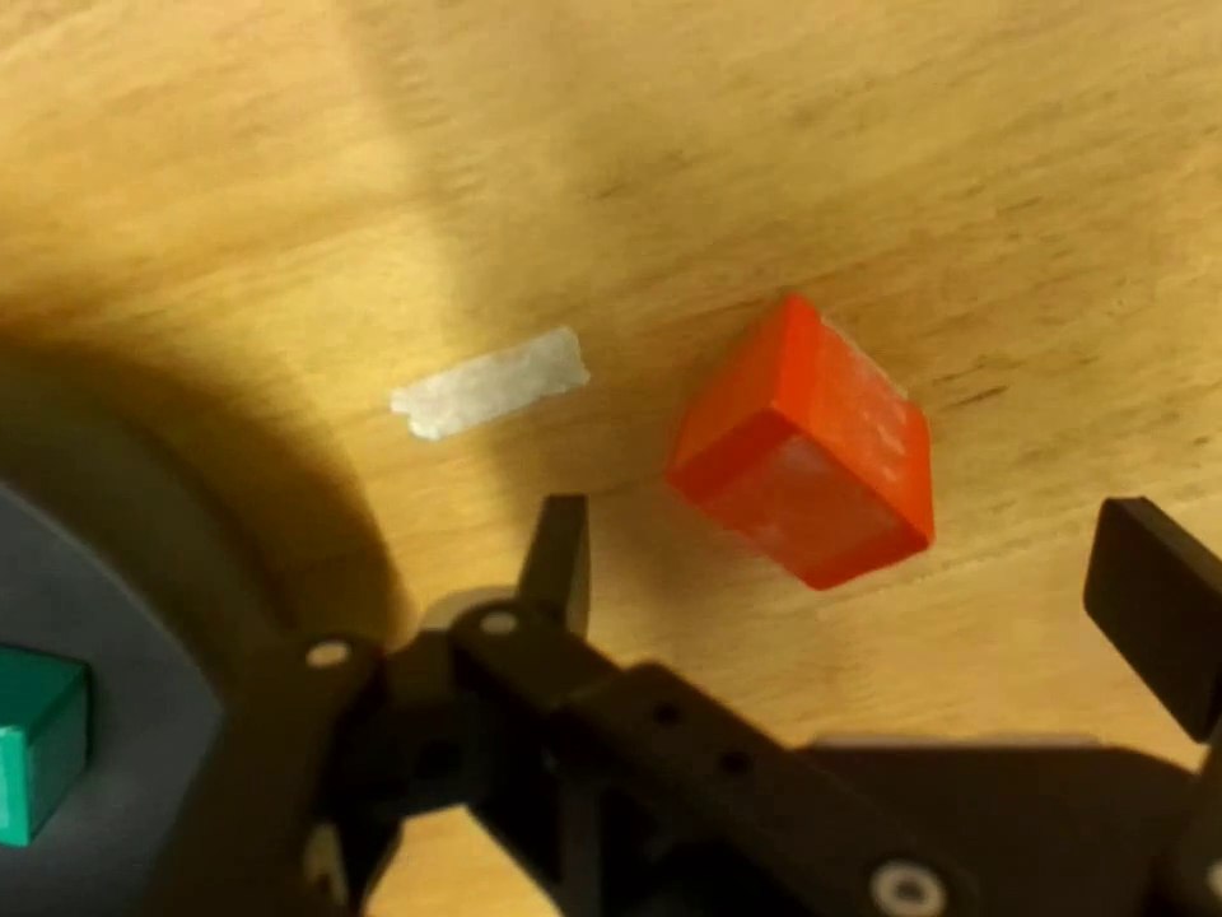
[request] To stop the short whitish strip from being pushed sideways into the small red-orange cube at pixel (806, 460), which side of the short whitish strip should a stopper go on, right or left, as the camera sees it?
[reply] Right.
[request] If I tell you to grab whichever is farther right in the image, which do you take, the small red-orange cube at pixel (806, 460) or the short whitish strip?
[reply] The small red-orange cube.
